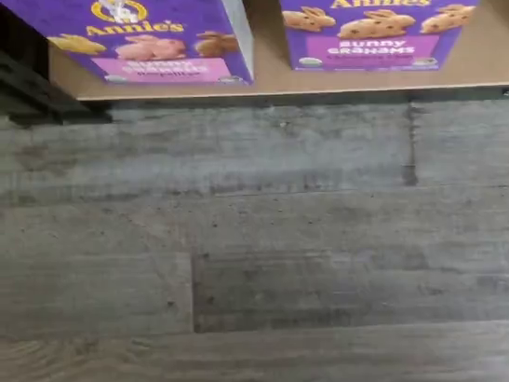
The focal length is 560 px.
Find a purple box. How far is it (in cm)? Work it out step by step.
Position in the image: (392, 32)
Edge pixels: (287, 32), (460, 32)
Size in the image = 460 - 287 = 173 px
True size ≈ 13.5 cm
Distance = focal length * true size / size in the image = 560 * 13.5 / 173 = 43.7 cm
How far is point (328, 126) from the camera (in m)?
0.60
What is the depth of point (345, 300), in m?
0.58
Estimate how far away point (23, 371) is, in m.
0.59
